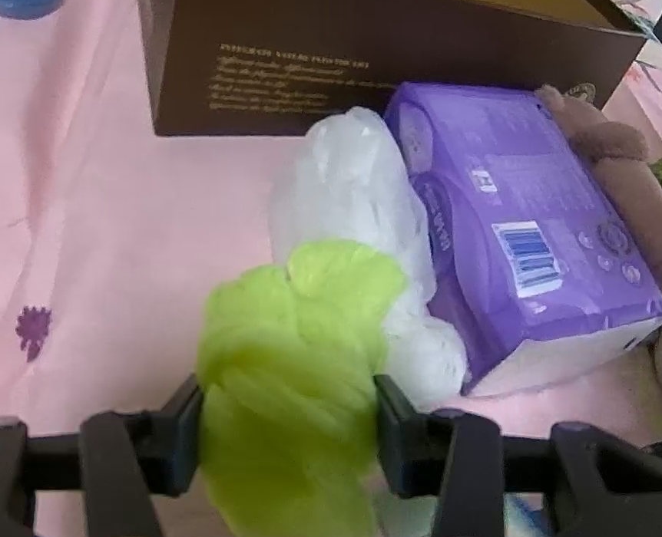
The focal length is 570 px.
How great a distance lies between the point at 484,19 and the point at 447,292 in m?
0.139

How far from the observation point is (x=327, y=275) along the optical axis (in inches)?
6.30

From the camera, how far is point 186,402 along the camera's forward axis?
0.384 feet

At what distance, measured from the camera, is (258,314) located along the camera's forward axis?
136 millimetres

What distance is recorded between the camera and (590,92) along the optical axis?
350 mm

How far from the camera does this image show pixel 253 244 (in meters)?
0.259

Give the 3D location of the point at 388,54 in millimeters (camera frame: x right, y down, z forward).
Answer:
(29, -105, 266)

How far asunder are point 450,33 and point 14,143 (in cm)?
23.8

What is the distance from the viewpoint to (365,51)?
26.1cm

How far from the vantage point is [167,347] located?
216 millimetres

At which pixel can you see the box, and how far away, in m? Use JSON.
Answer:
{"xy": [359, 44], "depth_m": 0.257}

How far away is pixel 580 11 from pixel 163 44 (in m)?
0.316

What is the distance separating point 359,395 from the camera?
12.9 cm

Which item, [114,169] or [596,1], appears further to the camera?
[596,1]

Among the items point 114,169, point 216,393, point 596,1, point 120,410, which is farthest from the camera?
point 596,1

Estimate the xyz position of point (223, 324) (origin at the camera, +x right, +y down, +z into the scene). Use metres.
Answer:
(-0.026, 0.014, 0.136)

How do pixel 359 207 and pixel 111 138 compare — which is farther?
pixel 111 138

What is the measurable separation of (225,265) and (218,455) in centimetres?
13.6
